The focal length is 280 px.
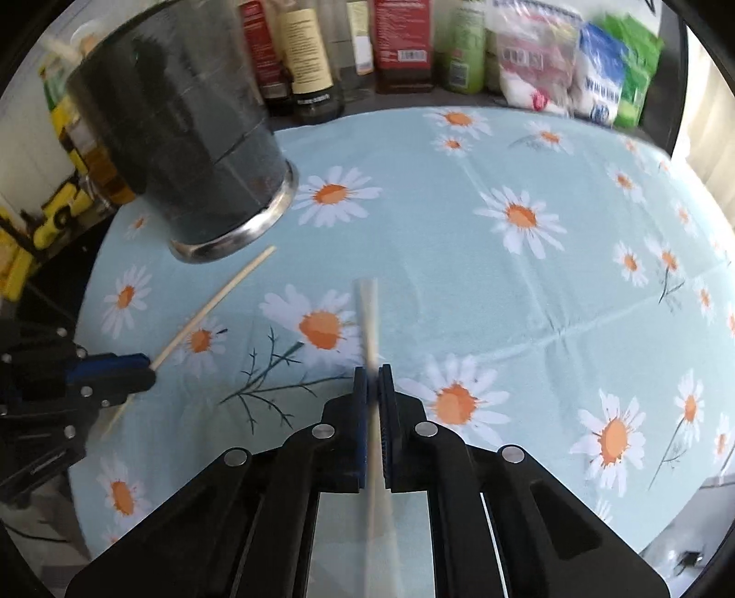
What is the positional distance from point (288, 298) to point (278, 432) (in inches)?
2.84

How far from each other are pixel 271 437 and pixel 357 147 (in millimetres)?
220

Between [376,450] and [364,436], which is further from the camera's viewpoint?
[376,450]

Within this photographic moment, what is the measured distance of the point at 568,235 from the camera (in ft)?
0.52

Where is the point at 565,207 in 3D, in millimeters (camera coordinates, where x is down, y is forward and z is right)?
(-76, 170, 155)

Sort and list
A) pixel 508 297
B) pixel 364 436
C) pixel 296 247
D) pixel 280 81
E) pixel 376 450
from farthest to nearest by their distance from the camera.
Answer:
pixel 280 81
pixel 296 247
pixel 508 297
pixel 376 450
pixel 364 436

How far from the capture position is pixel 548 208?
170 mm

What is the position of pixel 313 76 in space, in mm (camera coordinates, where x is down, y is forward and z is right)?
(-208, 191, -48)

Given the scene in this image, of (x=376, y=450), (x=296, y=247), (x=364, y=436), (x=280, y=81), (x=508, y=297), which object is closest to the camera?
(x=364, y=436)

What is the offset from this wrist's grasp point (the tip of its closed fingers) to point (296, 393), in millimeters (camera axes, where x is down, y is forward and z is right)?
(6, 1, -35)

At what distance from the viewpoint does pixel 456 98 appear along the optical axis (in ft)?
0.83

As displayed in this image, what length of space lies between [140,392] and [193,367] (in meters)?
0.05

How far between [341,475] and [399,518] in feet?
0.20

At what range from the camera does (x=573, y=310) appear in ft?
0.44

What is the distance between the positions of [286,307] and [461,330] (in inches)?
3.68

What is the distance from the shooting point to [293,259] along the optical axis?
165mm

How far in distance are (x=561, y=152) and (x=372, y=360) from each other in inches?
10.76

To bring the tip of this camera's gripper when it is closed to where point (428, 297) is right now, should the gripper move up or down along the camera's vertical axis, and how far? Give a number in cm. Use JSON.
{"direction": "up", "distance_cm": 4.1}

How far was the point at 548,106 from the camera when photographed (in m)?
0.23

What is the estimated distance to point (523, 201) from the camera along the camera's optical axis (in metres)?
0.17

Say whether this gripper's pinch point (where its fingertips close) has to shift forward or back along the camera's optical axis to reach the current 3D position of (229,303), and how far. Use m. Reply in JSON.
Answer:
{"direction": "forward", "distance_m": 0.026}

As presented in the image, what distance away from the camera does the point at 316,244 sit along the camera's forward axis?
169 millimetres

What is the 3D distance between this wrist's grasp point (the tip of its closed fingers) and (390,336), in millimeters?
26

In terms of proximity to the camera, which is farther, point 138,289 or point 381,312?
point 138,289

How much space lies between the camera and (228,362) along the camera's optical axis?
139mm

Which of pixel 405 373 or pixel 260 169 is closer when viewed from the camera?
pixel 405 373

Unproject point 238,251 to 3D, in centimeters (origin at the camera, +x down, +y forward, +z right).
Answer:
(-3.6, 17.3, -8.6)
